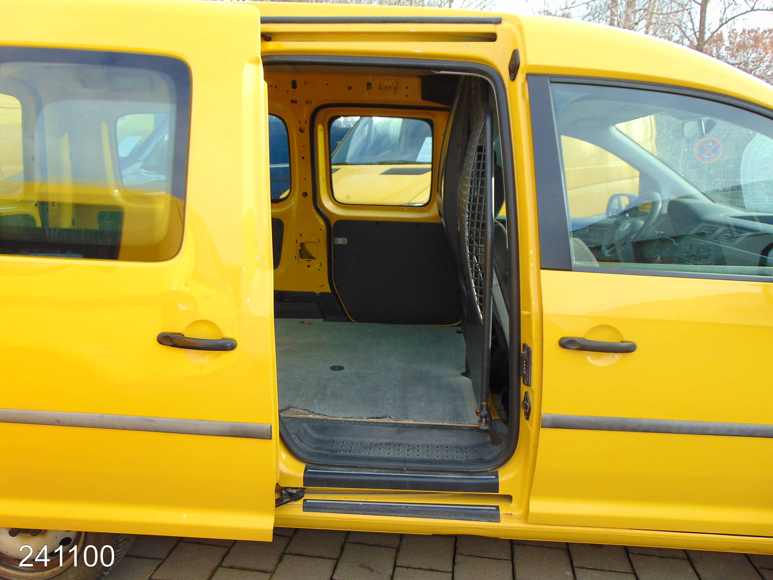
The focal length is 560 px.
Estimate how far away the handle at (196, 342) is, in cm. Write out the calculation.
Edge pixels: (156, 338), (236, 347)
Actual size: about 20.6 cm
Apparent size = sqrt((236 - 156)^2 + (347 - 338)^2) = 81 px
Distance = focal length * actual size / apparent size = 560 * 20.6 / 81 = 142.4 cm
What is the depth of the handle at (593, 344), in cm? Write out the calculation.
Edge pixels: (559, 342), (636, 348)
Actual size: about 20.8 cm
Apparent size = sqrt((636 - 559)^2 + (348 - 342)^2) = 77 px
Distance = focal length * actual size / apparent size = 560 * 20.8 / 77 = 151.3 cm
